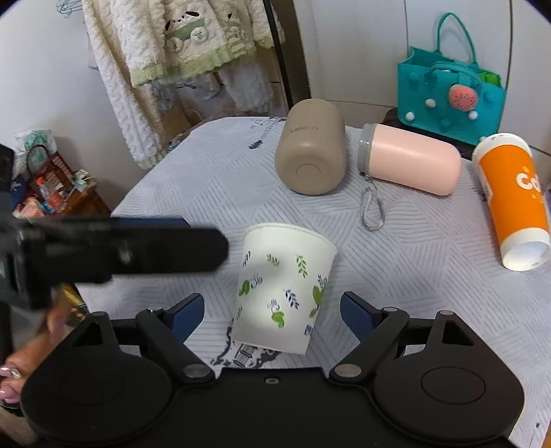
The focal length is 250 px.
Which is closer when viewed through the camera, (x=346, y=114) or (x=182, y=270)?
(x=182, y=270)

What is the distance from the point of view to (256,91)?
0.88 metres

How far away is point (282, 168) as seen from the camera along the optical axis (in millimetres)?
248

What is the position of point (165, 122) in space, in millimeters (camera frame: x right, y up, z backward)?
(-567, 628, -1189)

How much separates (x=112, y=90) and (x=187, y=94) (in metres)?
0.57

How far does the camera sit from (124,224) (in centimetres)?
7.4

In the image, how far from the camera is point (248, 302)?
15.6 centimetres

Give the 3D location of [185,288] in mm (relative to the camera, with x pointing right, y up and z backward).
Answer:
(-82, -47, -233)

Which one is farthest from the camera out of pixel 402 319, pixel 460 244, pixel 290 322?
pixel 460 244

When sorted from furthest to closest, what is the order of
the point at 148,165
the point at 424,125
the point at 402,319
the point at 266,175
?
the point at 148,165, the point at 424,125, the point at 266,175, the point at 402,319

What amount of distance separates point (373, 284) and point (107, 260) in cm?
19.2

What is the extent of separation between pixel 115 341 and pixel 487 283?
26.9 centimetres

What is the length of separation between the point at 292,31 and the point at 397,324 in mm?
1076

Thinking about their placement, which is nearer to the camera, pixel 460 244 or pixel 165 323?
pixel 165 323

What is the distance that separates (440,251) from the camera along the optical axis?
0.663 ft

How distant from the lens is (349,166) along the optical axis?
0.29 meters

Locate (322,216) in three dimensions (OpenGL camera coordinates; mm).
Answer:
(51, 22, -253)

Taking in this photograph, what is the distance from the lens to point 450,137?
0.53 m

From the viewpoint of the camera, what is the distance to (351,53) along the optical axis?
62.7 cm

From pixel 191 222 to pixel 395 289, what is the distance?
0.23 meters

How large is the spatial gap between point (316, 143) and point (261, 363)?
0.20m

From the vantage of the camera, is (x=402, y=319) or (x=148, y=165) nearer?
(x=402, y=319)

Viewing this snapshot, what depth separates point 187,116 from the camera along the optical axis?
4.232 feet
